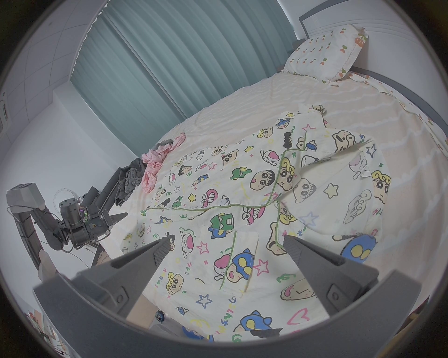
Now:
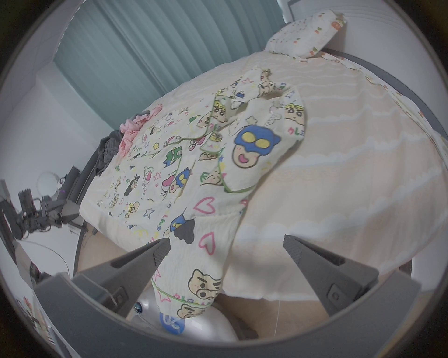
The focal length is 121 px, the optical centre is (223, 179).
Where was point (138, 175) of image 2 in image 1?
[172, 234]
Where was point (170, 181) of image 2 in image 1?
[225, 262]
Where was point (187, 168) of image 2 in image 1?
[247, 250]
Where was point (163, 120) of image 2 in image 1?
[193, 158]
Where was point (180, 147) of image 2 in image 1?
[231, 215]
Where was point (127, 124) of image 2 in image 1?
[149, 155]
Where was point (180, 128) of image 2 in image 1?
[221, 180]
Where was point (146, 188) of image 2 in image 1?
[190, 261]
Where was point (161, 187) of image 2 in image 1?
[213, 268]
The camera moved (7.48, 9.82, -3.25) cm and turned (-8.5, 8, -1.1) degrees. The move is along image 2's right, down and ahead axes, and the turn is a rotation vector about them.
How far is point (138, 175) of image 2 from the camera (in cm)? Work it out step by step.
In image 1: (172, 234)
Lens distortion: too large to triangulate
Estimated depth ≈ 27.2 cm
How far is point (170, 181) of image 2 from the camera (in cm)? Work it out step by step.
In image 1: (225, 262)
Lens distortion: too large to triangulate
Estimated depth ≈ 20.9 cm
